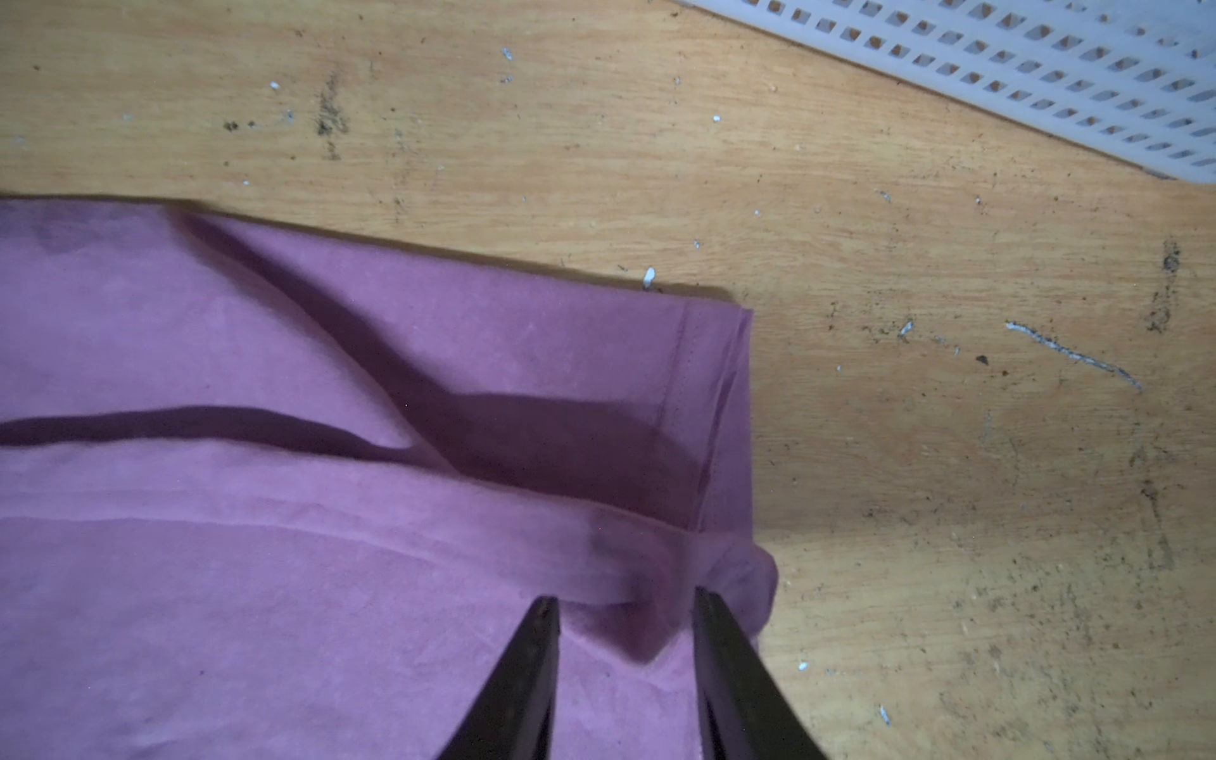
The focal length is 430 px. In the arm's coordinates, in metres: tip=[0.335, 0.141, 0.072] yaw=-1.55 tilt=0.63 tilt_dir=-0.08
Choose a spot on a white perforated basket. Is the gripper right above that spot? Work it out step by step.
White perforated basket: pixel (1099, 72)
Going straight down, the gripper lands at: (605, 574)
Error right in the picture ≈ 0.173 m
Error up in the picture ≈ 0.162 m
Picture right, in the arm's axes = (cos(yaw), sin(yaw)) = (cos(-1.55), sin(-1.55)) = (0.021, -1.000)
Picture up, in the arm's axes = (-sin(yaw), cos(yaw)) = (1.000, 0.021)
Move = error right * picture right + error up * picture up = 0.173 * (0.021, -1.000) + 0.162 * (1.000, 0.021) = (0.166, -0.170) m
Goal = tip + move = (0.335, 0.141) + (0.166, -0.170) = (0.501, -0.029) m
Length of the move = sqrt(0.166^2 + (-0.170)^2) = 0.238 m
Lined up (within 0.02 m)? 0.238 >= 0.02, so no
